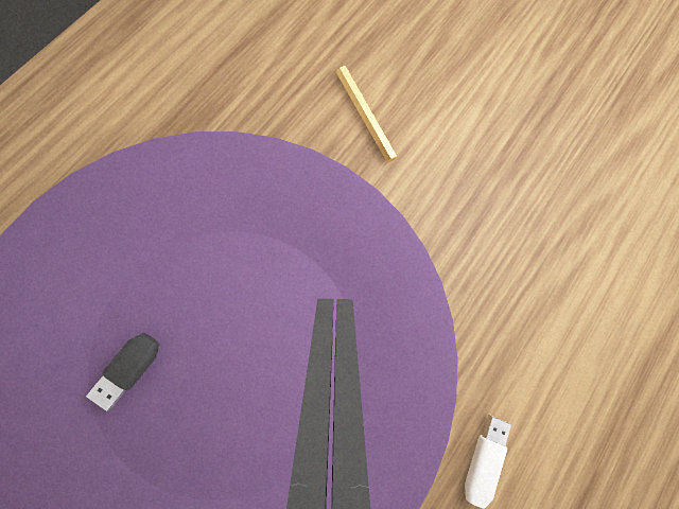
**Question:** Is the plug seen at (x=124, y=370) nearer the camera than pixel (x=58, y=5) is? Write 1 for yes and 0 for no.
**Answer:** 1

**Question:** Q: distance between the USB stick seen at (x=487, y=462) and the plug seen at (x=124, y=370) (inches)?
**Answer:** 7.5

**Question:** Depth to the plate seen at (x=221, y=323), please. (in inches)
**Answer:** 7.1

